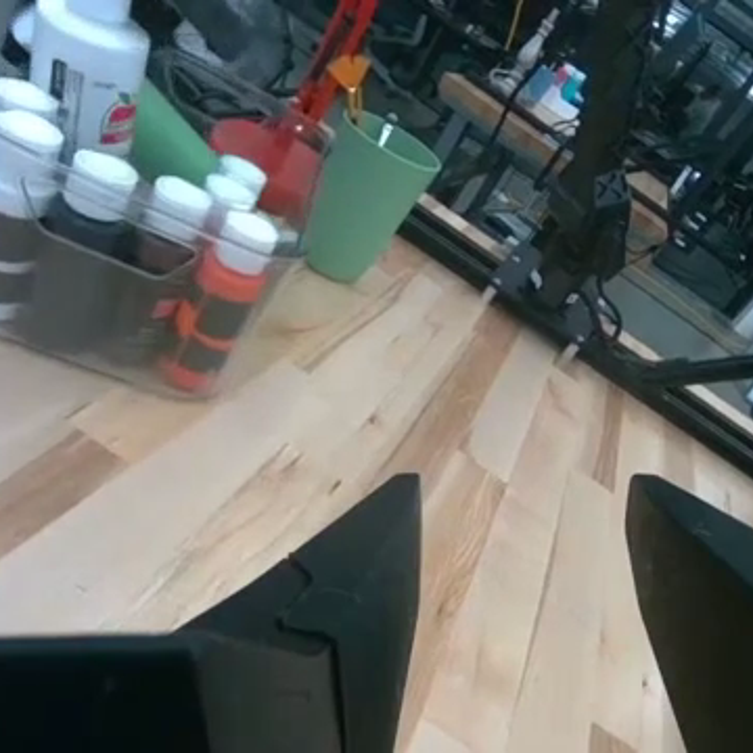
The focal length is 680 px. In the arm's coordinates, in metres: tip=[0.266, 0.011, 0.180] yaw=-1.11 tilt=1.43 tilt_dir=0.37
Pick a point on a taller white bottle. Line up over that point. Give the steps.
Taller white bottle: at (88, 61)
Going straight down, the gripper lands: below the image
Error right in the image ≈ -0.192 m
Error up in the image ≈ 0.265 m
Image right, in the arm's axes = (cos(yaw), sin(yaw)) = (cos(-1.11), sin(-1.11)) = (0.445, -0.896)
Image up, in the arm's axes = (-sin(yaw), cos(yaw)) = (0.896, 0.445)
Move = error right × image right + error up × image up = -0.192 × (0.445, -0.896) + 0.265 × (0.896, 0.445) = (0.152, 0.290) m
New position = tip + move = (0.266, 0.011) + (0.152, 0.290) = (0.418, 0.301) m
Distance to move = √(0.152² + 0.290²) = 0.327 m
Lined up to begin with (within 0.02 m)? 0.327 ≥ 0.02, so no
